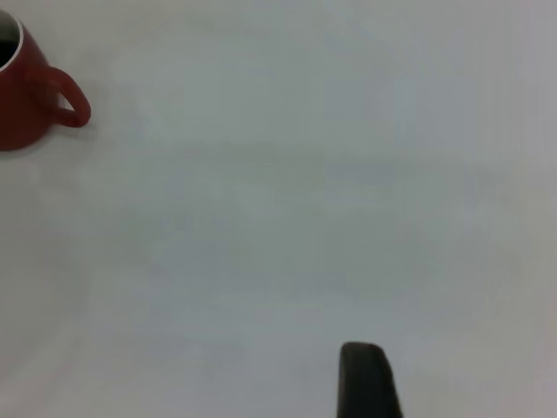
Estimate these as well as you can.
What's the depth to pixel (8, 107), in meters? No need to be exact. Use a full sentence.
From where the picture was taken, pixel (8, 107) is about 0.51 meters away.
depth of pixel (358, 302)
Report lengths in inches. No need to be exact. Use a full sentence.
Seen from the camera, pixel (358, 302) lies at a depth of 20 inches.
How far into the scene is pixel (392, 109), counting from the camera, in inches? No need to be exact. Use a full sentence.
Pixel (392, 109) sits 24 inches from the camera.
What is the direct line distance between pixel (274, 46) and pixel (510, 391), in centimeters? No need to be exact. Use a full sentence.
As the crow flies, pixel (274, 46) to pixel (510, 391) is 36 centimeters.
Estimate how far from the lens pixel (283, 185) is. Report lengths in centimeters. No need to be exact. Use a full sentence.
Looking through the camera, pixel (283, 185) is about 55 centimeters away.
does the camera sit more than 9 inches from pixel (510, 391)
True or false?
true
